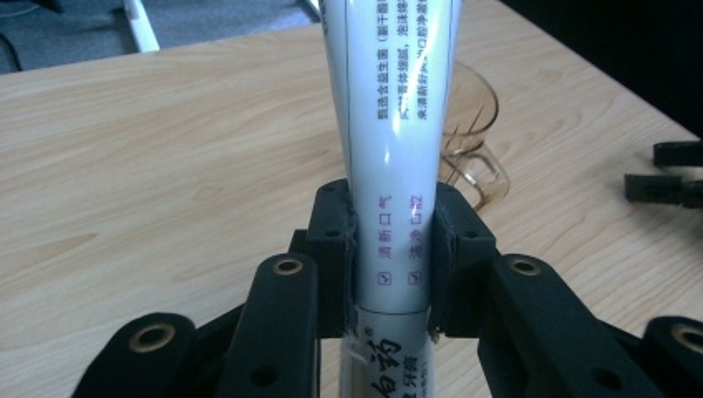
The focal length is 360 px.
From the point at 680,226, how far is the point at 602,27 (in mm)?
1067

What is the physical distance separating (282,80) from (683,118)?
115.5cm

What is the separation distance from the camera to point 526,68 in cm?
43.9

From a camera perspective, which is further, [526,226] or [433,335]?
[526,226]

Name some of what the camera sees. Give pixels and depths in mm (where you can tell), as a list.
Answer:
- tube [390,150]: 81 mm
- glass [475,141]

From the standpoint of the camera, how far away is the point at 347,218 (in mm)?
86

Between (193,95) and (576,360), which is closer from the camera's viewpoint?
(576,360)

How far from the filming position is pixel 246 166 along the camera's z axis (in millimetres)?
287

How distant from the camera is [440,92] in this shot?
81 mm

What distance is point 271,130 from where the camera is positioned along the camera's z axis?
315 mm

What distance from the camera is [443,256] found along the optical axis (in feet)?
0.269

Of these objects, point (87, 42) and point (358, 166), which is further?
point (87, 42)

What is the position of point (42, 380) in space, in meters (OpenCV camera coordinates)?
(-0.160, 0.094, 0.185)

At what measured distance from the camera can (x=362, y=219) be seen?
0.087 m

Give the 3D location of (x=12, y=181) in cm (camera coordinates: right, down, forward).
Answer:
(-23.7, -1.2, 25.0)

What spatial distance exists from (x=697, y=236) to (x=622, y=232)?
7.2 centimetres

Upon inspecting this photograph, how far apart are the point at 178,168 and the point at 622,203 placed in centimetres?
38.4

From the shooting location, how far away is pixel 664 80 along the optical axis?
0.993 meters
